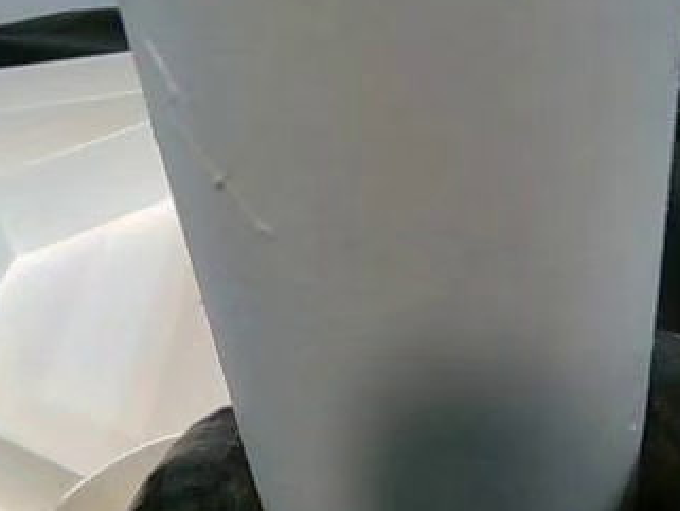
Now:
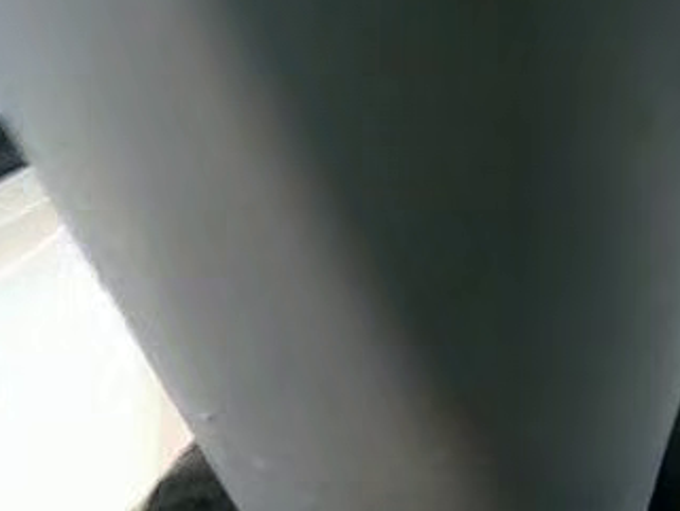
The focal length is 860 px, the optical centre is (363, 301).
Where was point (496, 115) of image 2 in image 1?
out of view
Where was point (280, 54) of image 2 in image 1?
out of view
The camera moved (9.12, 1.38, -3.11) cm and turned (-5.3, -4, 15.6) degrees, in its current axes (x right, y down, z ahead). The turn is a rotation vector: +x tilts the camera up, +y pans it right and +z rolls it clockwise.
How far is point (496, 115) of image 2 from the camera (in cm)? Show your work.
Match in image 1: out of view, so can't triangulate
Depth ≈ 4.3 cm
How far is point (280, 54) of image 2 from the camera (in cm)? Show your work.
Match in image 1: out of view, so can't triangulate
Depth ≈ 4.0 cm
